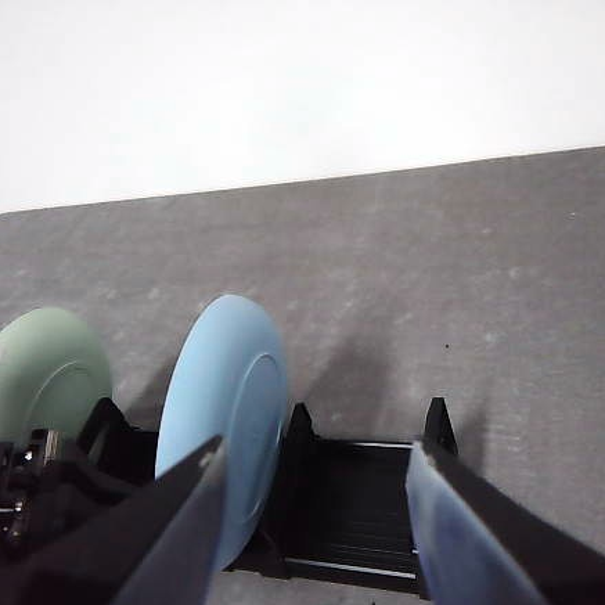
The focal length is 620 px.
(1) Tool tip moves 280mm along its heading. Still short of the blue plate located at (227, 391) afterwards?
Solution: No
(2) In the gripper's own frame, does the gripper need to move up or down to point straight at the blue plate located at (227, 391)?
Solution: Down
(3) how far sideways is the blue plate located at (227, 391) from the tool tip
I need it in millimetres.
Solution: Left 52mm
